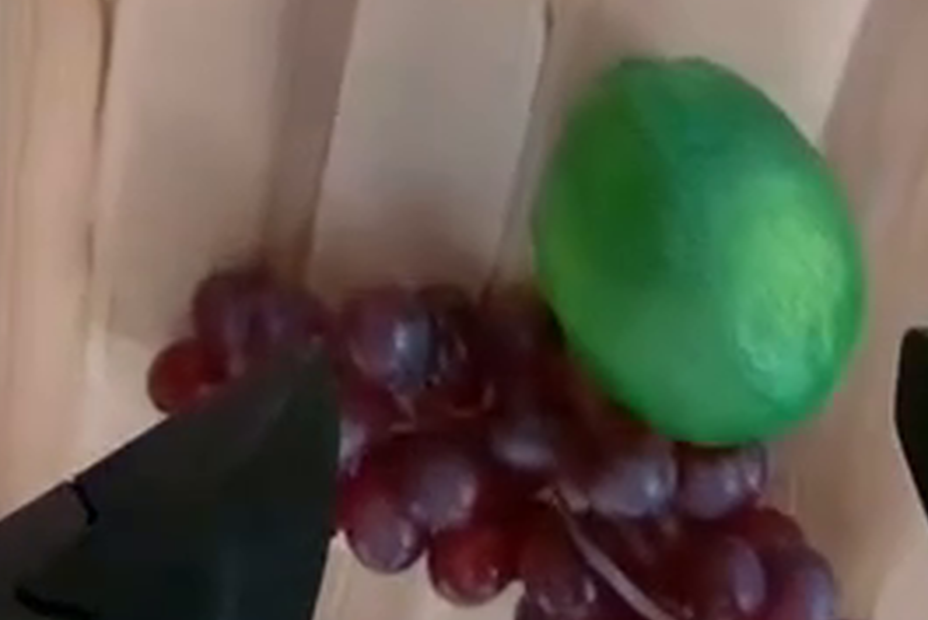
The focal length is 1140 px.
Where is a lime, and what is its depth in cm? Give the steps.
Pixel: (705, 246)
Endpoints: (554, 145), (846, 364)
Span in the image = sqrt((846 - 554)**2 + (364 - 145)**2) = 365 px
Actual span ~ 5.7 cm
Distance from the camera = focal length * actual span / span in the image = 1140 * 5.7 / 365 = 17.8 cm
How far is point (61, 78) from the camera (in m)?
0.217
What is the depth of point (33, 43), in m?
0.215
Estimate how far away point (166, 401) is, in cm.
22.3
